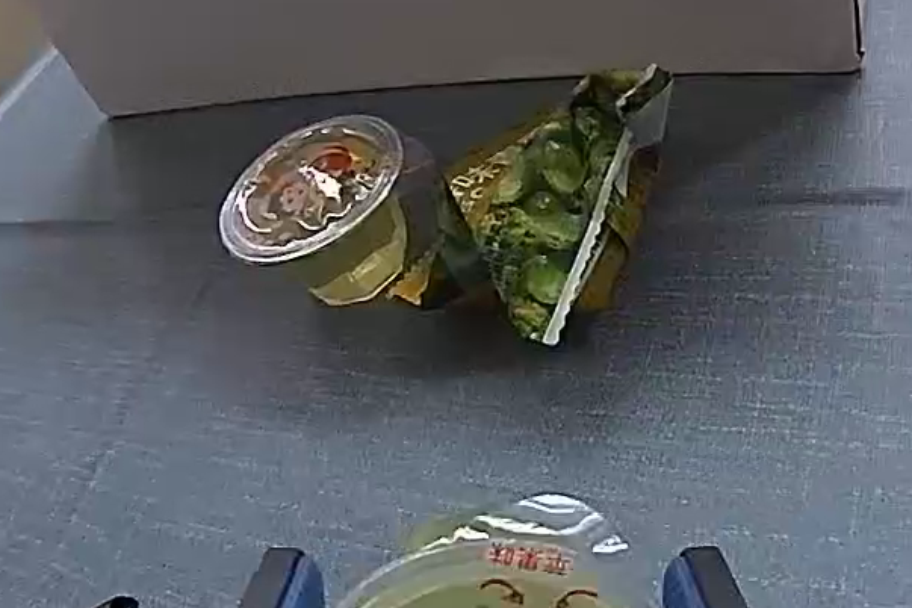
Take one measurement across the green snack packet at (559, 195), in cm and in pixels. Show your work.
Real size ≈ 4.2 cm
Edge pixels: (464, 157), (639, 228)
Apparent size = sqrt((639 - 464)^2 + (228 - 157)^2) = 189 px
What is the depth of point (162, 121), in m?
0.328
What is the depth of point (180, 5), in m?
0.283
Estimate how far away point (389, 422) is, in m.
0.201
